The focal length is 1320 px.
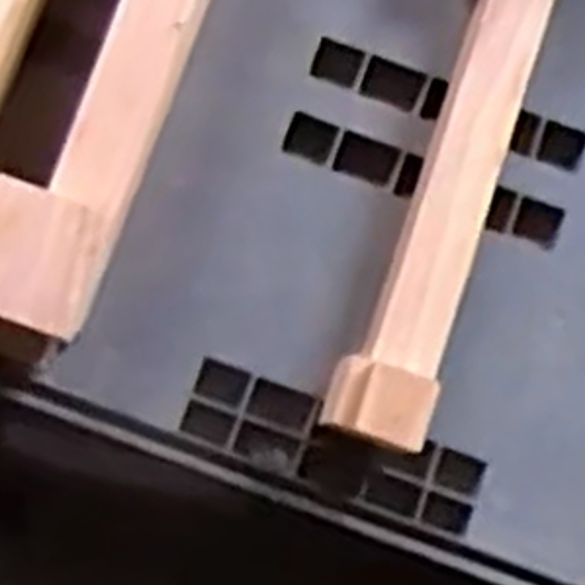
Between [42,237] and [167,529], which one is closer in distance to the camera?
[42,237]

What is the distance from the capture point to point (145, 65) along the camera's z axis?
1.22 meters

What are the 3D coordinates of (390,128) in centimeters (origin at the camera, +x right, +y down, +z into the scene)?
(10.2, -17.2, 139.2)

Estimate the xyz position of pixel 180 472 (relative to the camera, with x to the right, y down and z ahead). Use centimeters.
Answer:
(-11.3, 18.0, 134.5)

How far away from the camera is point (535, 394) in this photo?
4.471 feet

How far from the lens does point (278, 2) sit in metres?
1.42

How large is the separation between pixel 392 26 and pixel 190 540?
57.7 centimetres

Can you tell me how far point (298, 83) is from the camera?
140.1 centimetres

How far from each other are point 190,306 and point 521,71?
0.41 m

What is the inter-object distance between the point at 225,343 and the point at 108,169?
0.24 meters

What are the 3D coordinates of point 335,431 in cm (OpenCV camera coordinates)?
(4.1, 13.5, 132.1)

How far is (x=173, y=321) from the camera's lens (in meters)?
1.34

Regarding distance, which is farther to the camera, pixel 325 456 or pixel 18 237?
pixel 325 456

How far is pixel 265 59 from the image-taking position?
1.41 m

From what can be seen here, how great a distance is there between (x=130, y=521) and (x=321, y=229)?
1.162 ft

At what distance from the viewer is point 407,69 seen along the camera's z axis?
55.33 inches

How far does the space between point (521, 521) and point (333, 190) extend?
0.38 metres

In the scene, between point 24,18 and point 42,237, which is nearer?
point 42,237

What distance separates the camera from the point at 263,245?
1358 millimetres

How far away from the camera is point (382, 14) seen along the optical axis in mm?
1412

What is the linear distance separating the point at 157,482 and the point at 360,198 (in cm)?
35.6
